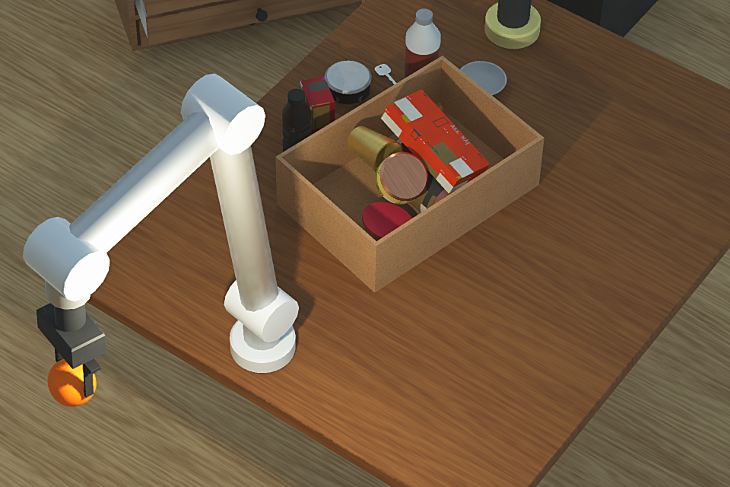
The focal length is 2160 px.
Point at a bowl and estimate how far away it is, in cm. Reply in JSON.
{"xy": [486, 75], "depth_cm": 395.1}
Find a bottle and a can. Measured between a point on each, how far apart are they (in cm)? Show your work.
Bottle: pixel (295, 119), depth ~ 373.4 cm
Can: pixel (349, 81), depth ~ 389.3 cm
Gap in the image plane ~ 12.1 cm
Depth gap = 389.3 - 373.4 = 15.9 cm
Straight-line distance = sqrt(gap in the image plane**2 + depth gap**2) = sqrt(12.1**2 + 15.9**2) = 20.0 cm
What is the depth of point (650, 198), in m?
3.765
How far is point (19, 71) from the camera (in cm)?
500.7
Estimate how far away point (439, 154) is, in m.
3.635
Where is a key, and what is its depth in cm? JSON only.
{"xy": [384, 71], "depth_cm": 395.5}
